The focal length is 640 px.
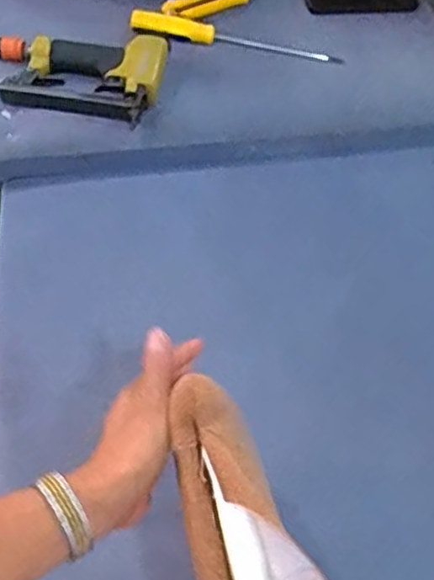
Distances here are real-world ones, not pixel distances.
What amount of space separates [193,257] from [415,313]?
0.885 feet

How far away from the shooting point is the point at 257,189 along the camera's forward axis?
2.684 ft

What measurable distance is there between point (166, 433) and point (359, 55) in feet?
2.25

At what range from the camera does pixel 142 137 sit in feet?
2.66

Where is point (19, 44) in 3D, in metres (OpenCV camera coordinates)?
(-0.253, -0.313, 0.830)

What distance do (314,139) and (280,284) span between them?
0.698ft

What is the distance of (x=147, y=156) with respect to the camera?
812mm

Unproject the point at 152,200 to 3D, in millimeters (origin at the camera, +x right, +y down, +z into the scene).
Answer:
(-80, -109, 794)

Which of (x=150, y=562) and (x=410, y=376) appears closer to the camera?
(x=150, y=562)

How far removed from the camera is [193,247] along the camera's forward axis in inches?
30.39

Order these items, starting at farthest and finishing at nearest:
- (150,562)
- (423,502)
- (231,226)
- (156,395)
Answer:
1. (231,226)
2. (423,502)
3. (150,562)
4. (156,395)

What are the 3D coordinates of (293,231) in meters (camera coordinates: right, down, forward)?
(0.092, -0.070, 0.801)

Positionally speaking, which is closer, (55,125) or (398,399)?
(398,399)

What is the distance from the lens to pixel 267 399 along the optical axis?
0.68m

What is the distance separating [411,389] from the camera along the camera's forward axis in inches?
29.11

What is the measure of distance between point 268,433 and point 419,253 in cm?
30.9

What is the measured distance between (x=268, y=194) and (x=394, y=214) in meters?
0.16

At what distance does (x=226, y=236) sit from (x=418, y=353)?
261 millimetres

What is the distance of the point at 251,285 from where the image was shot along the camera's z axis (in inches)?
29.86

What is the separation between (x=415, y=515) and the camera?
26.38 inches

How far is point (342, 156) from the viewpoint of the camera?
848 mm

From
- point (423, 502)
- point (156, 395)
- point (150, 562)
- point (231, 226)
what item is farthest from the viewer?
point (231, 226)
